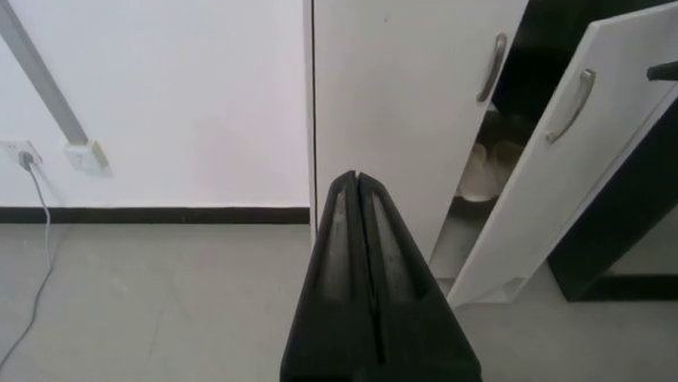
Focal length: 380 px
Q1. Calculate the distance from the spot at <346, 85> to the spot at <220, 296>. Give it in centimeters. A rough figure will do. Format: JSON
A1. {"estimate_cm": 82}

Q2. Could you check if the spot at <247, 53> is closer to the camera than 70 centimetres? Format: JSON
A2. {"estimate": false}

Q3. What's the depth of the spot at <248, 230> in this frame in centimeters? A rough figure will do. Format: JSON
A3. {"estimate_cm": 127}

